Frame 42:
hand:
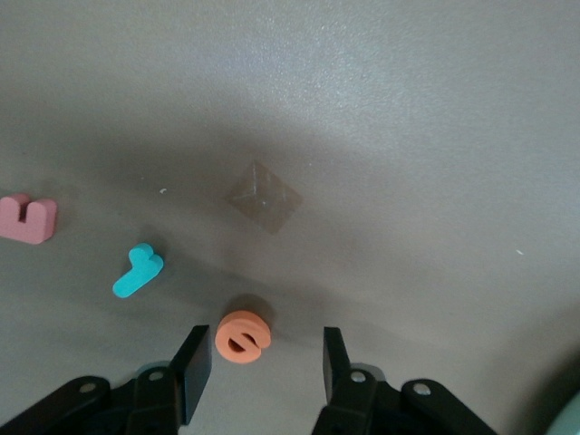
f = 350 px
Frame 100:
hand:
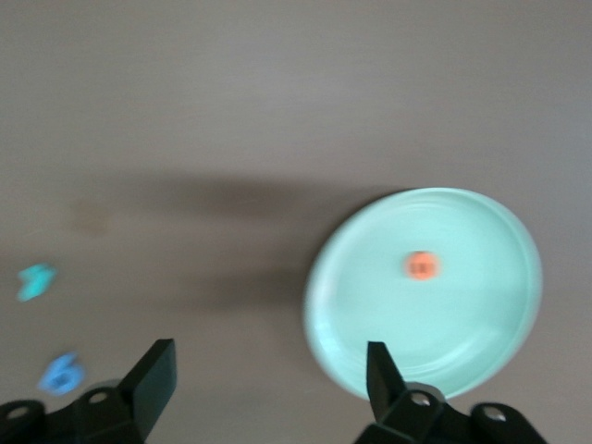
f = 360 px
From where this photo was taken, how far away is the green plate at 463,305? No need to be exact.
13 inches.
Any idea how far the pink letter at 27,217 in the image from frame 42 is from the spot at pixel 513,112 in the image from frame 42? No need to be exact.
9 inches.
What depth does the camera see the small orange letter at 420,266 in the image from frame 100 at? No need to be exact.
12 inches.
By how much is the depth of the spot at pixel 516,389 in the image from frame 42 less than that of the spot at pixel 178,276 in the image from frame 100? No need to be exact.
4 inches.
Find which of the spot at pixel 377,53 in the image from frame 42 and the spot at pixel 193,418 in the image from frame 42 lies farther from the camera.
The spot at pixel 193,418 in the image from frame 42.
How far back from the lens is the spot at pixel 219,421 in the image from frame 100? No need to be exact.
13 inches.
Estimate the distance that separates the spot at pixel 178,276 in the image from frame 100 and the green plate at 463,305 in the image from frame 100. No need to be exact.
10 inches.
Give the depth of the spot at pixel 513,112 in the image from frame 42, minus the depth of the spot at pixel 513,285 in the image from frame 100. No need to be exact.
-6 inches.
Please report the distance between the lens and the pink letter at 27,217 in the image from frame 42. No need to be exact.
6 inches.
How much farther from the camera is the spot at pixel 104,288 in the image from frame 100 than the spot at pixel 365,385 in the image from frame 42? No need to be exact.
8 inches.
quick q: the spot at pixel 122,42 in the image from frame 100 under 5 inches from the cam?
Nope.
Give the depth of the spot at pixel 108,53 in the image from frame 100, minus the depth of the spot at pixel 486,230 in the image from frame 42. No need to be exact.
4 inches.
